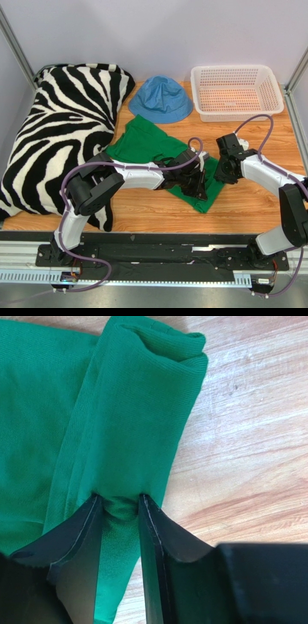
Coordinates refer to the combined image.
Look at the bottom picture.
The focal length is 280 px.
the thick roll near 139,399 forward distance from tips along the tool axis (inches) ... 0.9
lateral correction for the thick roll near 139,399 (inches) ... 0.4 to the right
